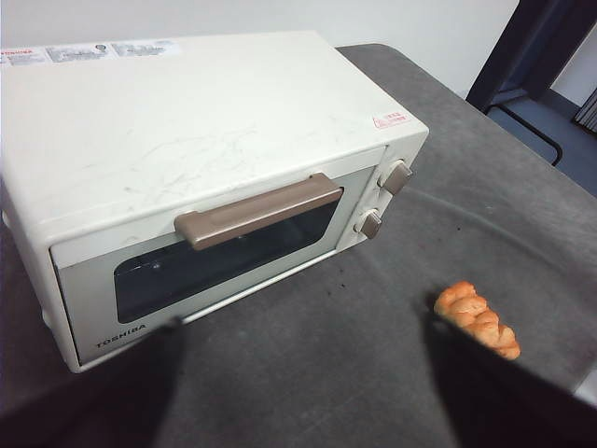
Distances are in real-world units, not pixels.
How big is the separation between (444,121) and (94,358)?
0.78 metres

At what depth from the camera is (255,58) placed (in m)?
0.43

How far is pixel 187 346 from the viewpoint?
1.378ft

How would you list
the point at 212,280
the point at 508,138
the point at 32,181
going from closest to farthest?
the point at 32,181, the point at 212,280, the point at 508,138

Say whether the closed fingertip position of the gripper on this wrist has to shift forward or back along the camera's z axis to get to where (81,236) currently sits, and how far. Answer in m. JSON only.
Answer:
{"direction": "forward", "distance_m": 0.124}

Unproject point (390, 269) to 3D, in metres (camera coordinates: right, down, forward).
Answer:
(0.113, 0.060, 0.565)

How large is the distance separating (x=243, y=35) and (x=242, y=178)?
0.23m

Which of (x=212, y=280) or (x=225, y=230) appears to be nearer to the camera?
(x=225, y=230)

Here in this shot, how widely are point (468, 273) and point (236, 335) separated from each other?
344 mm

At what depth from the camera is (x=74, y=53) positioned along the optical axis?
0.36 m

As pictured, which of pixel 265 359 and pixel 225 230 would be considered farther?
pixel 265 359

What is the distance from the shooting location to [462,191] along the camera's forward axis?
73.2 centimetres

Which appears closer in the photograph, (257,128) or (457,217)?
(257,128)

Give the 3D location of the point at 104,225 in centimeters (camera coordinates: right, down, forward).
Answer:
(-11.9, 0.1, 25.3)

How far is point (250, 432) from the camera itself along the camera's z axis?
15.01 inches

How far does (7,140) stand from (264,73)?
22.8 cm

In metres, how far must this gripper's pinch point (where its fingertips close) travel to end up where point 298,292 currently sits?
0.38

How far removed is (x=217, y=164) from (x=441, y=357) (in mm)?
239

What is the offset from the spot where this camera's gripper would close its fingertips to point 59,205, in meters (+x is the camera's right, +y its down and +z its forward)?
(-0.146, -0.041, 0.127)

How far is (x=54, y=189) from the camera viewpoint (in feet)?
0.84

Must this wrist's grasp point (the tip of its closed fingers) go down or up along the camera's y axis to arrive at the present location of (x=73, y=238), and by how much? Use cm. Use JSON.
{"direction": "up", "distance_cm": 2.2}

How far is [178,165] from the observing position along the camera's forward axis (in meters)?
0.30

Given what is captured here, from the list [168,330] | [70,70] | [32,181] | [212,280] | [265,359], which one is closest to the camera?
[168,330]

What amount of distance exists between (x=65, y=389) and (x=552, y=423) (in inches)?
3.39

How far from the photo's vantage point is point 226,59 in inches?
16.38

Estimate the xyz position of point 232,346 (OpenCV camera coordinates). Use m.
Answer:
(-0.074, 0.125, 0.432)

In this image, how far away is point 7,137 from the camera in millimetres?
275
